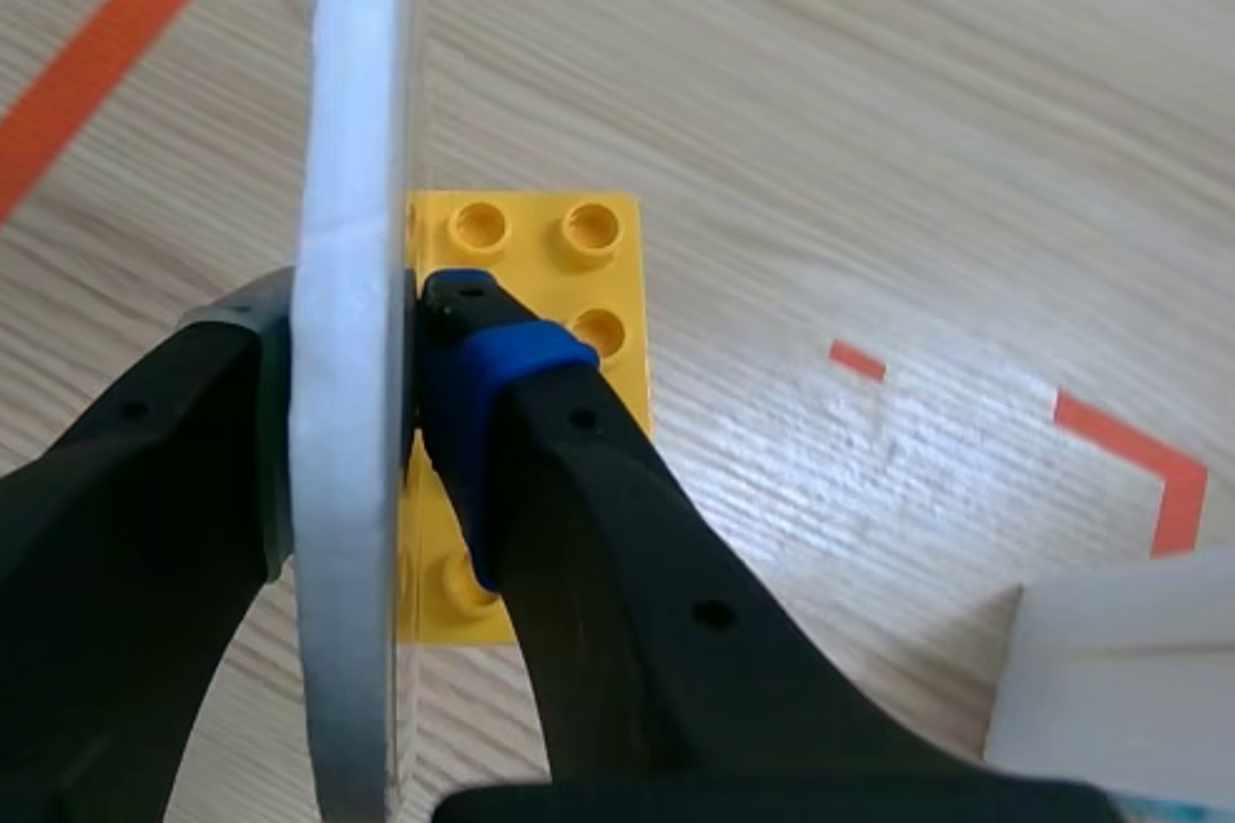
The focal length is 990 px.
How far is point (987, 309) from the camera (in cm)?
27.1
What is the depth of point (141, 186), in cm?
25.7
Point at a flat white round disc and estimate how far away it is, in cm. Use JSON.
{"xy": [352, 53], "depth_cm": 8.6}
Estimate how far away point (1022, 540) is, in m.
0.247
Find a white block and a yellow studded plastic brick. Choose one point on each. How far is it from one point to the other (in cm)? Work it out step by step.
White block: at (1143, 683), depth ≈ 19.0 cm
Yellow studded plastic brick: at (540, 242), depth ≈ 16.9 cm
Gap across the image ≈ 14.7 cm
Depth gap = 19.0 - 16.9 = 2.1 cm
Straight-line distance = sqrt(gap across the image^2 + depth gap^2) = sqrt(14.7^2 + 2.1^2) = 14.8 cm
